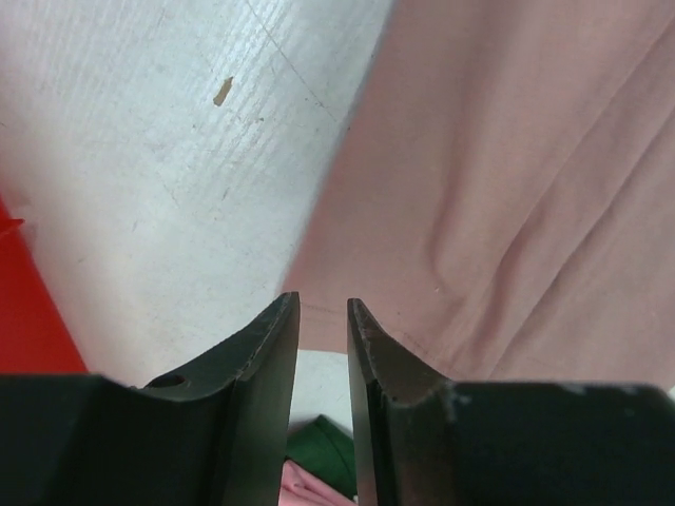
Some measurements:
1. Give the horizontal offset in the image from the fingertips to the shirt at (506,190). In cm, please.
Right 7.9 cm
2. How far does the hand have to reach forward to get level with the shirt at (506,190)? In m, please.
0.056 m
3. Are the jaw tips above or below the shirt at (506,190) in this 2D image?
Below
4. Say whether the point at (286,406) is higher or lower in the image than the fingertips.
Lower
